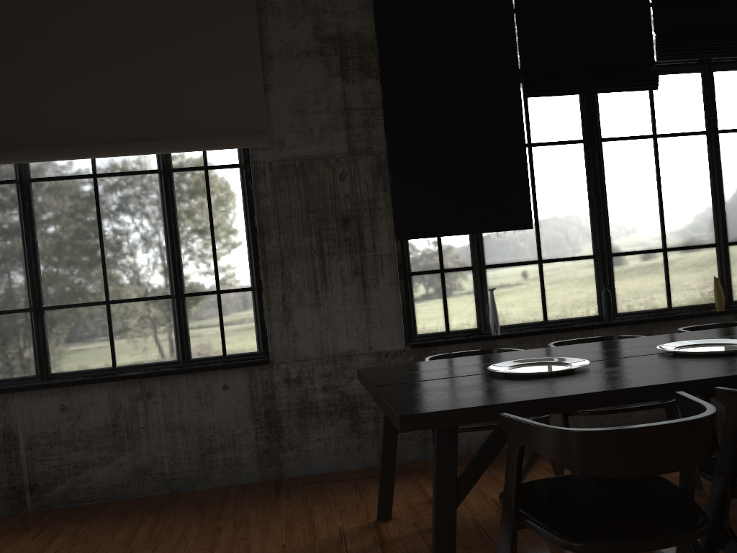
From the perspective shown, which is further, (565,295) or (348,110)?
(565,295)

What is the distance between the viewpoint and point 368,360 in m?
5.38

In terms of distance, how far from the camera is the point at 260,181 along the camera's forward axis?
5.26 meters

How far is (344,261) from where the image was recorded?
5.35m

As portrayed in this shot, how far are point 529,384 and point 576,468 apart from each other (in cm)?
85

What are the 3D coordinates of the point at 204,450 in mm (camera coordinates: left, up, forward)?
(1339, -1253, 5218)

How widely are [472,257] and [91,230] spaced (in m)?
3.20

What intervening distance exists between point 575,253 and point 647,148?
1.17 metres

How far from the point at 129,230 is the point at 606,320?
4140mm

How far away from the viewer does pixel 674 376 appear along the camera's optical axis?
2816mm

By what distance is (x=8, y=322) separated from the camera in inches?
202

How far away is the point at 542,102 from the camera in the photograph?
566 centimetres

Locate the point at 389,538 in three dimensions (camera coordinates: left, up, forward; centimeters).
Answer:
(-12, -146, 384)

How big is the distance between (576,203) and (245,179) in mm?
2909

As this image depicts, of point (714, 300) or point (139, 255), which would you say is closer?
point (139, 255)

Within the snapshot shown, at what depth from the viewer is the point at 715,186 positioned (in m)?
5.86

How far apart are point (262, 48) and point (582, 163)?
295 centimetres

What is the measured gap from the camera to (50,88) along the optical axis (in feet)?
16.5

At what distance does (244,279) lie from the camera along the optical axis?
5.35m

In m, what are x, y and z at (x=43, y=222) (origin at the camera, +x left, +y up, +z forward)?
(2.62, 0.60, 5.15)

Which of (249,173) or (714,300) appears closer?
(249,173)
